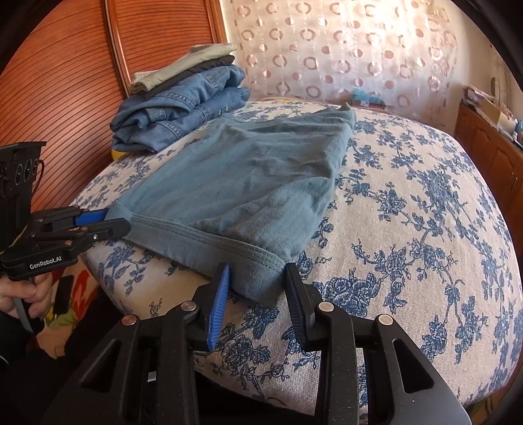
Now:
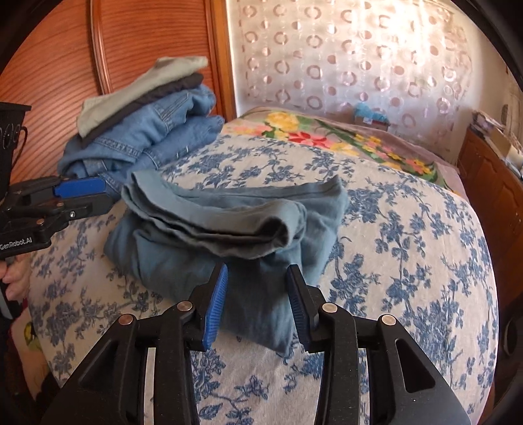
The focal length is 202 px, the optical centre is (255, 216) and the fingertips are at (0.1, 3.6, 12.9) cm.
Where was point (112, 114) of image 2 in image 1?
[172, 76]
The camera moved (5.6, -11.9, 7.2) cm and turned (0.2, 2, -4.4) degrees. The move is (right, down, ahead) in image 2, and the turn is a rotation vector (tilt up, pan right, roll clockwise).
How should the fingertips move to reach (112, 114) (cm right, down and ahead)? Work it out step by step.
Same point in image 1: (172, 76)
Lens distortion: too large to triangulate
Depth: about 19.4 cm
Right of the camera: about -19.3 cm
Down from the camera: about -13.8 cm
From the fingertips = (right, down, depth) - fingertips = (-19.3, -13.8, 19.4) - (0.1, 3.6, 12.9) = (-19.4, -17.4, 6.5) cm
Would the fingertips close on that exact spot? no
